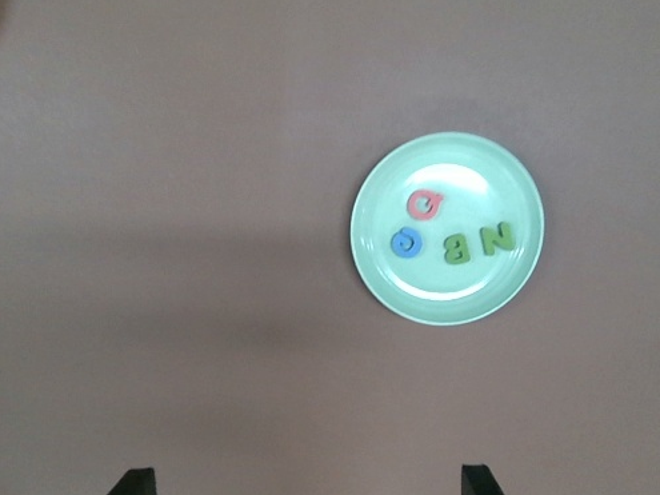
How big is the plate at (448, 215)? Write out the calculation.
True span: about 19.9 cm
Edges: (447, 132), (447, 324)
Span in pixels = 324 - 132 = 192 px
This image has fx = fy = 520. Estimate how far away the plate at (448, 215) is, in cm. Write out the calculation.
Depth = focal length * true span / span in pixels = 520 * 19.9 / 192 = 53.9 cm
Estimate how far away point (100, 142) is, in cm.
54.9
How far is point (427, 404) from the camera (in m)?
0.60
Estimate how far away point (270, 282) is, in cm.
57.5
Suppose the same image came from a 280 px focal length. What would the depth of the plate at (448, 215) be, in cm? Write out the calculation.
Depth = focal length * true span / span in pixels = 280 * 19.9 / 192 = 29.0 cm
